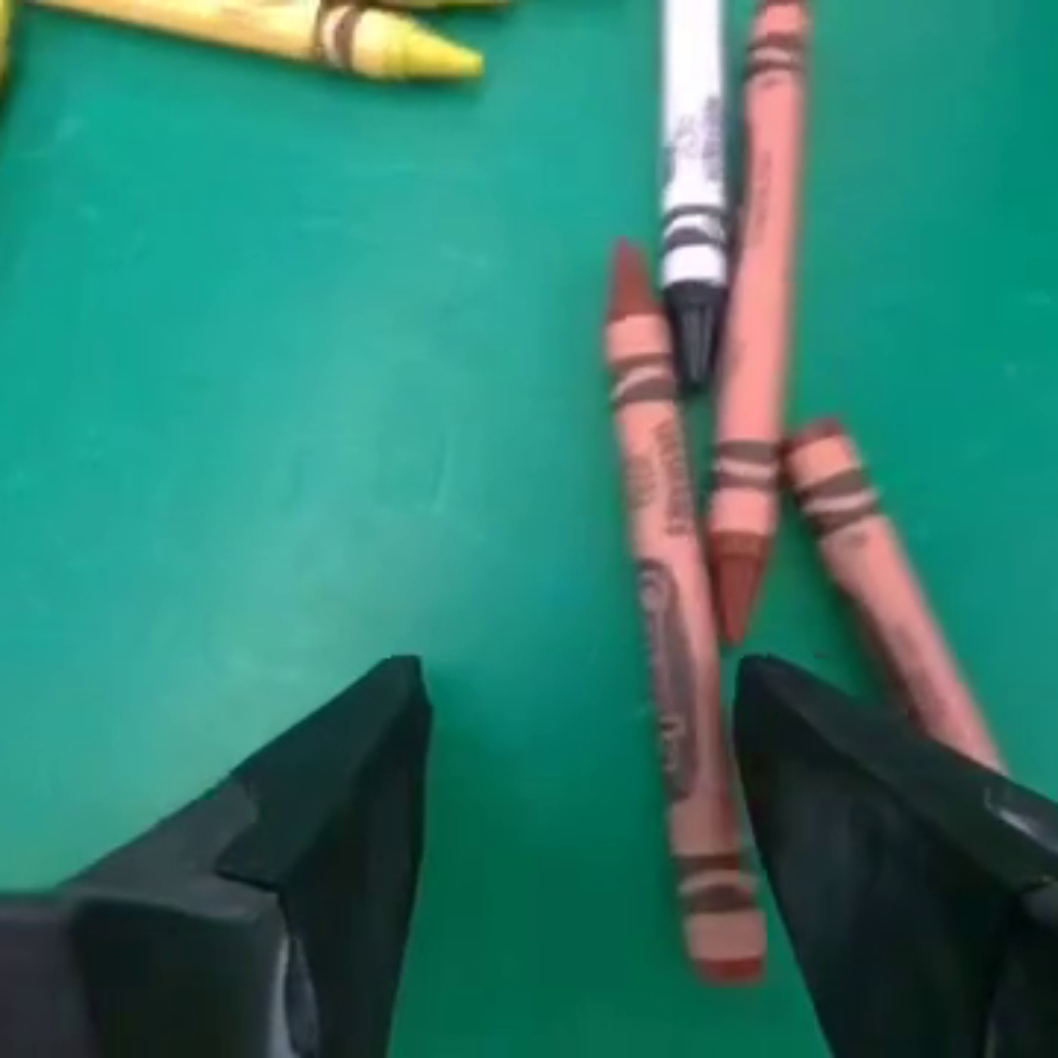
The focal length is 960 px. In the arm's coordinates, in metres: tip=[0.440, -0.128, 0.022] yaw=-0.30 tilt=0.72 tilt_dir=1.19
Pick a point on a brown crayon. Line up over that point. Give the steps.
Brown crayon: at (724, 924)
Spot straight below the gripper: (575, 713)
Gap right in the image ≈ 0.016 m
Gap up in the image ≈ -0.023 m
Image right, in the arm's axes = (cos(yaw), sin(yaw)) = (cos(-0.30), sin(-0.30)) = (0.955, -0.296)
Image up, in the arm's axes = (-sin(yaw), cos(yaw)) = (0.296, 0.955)
Move = gap right · image right + gap up · image up = 0.016 · (0.955, -0.296) + (-0.023) · (0.296, 0.955) = (0.008, -0.027) m
Target = tip + move = (0.440, -0.128) + (0.008, -0.027) = (0.448, -0.155) m
Distance to move = √(0.008² + (-0.027)²) = 0.028 m
Lined up already (within 0.02 m)? 0.028 ≥ 0.02, so no
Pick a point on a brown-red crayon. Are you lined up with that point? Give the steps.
Brown-red crayon: at (859, 545)
Spot straight below the gripper: (575, 713)
Gap right in the image ≈ 0.033 m
Gap up in the image ≈ 0.019 m
Image right, in the arm's axes = (cos(yaw), sin(yaw)) = (cos(-0.30), sin(-0.30)) = (0.955, -0.296)
Image up, in the arm's axes = (-sin(yaw), cos(yaw)) = (0.296, 0.955)
Move = gap right · image right + gap up · image up = 0.033 · (0.955, -0.296) + 0.019 · (0.296, 0.955) = (0.037, 0.008) m
Target = tip + move = (0.440, -0.128) + (0.037, 0.008) = (0.477, -0.120) m
Distance to move = √(0.037² + 0.008²) = 0.038 m
Lined up (within 0.02 m)? 0.038 ≥ 0.02, so no
